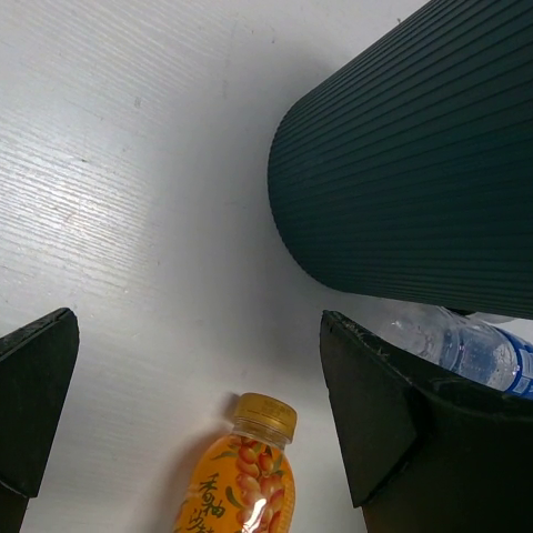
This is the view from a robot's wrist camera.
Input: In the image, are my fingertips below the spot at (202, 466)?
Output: No
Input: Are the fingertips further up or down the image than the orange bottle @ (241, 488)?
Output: Up
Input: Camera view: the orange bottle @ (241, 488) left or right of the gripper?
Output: Right!
